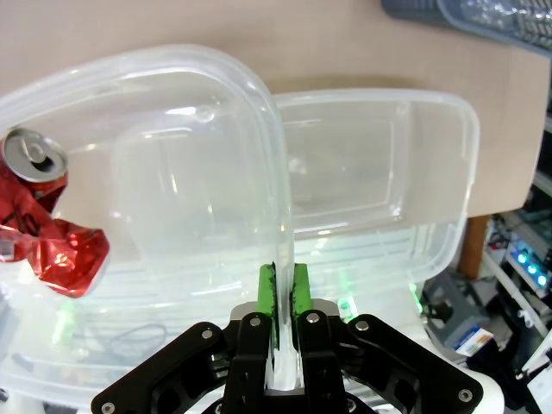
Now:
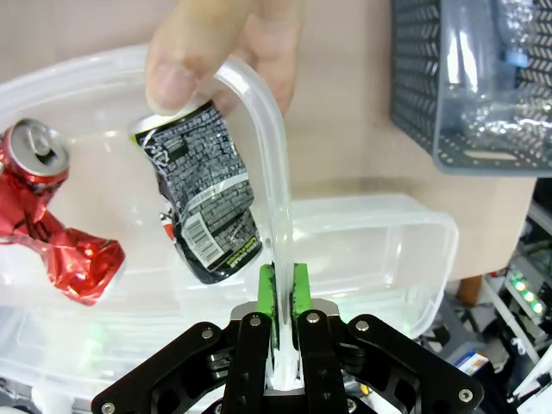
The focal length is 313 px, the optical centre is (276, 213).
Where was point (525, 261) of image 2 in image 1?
[529, 229]
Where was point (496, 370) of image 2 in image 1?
[499, 348]
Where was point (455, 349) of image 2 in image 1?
[459, 325]
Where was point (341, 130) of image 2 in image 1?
[325, 15]
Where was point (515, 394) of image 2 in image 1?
[524, 370]
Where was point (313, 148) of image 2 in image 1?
[293, 35]
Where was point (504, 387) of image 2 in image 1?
[510, 365]
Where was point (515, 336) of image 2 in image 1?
[521, 309]
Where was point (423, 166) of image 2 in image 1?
[425, 64]
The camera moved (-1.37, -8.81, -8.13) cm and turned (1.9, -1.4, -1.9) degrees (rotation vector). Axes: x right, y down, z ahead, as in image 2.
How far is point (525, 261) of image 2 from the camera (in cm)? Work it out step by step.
Match in image 1: (529, 229)
Lens distortion: too large to triangulate
Depth ~ 122.2 cm
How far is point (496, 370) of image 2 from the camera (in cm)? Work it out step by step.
Match in image 1: (499, 348)
Lens distortion: too large to triangulate
Depth ~ 185.5 cm
